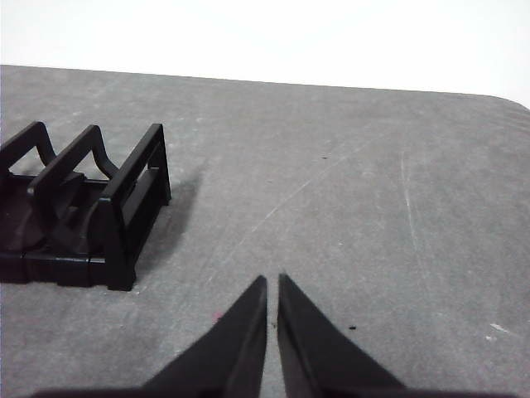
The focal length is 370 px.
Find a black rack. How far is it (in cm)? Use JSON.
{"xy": [45, 246], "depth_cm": 27.5}
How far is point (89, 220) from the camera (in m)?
0.288
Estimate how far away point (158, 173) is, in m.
0.335
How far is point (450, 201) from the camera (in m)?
0.393
